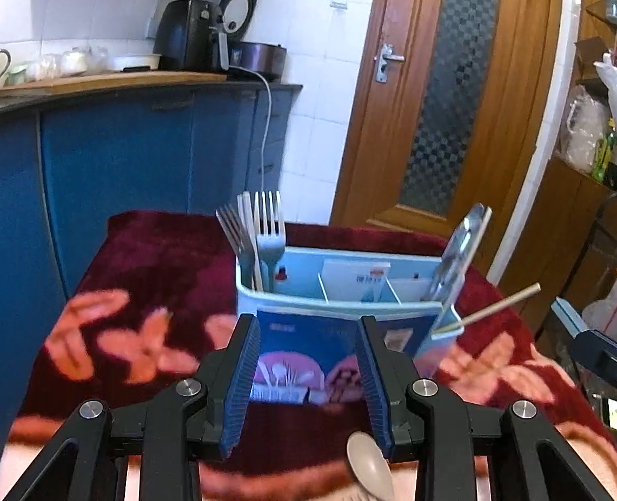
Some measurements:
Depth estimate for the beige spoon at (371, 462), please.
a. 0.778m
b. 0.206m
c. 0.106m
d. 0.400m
b.
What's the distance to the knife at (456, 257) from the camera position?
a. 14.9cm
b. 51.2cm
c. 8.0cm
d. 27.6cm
d.
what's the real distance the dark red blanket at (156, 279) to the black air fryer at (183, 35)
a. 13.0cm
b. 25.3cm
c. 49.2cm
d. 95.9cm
d.
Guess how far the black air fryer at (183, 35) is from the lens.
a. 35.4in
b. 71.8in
a.
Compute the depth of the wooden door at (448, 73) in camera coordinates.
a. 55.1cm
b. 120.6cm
b.
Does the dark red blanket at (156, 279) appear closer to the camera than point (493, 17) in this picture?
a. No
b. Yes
b.
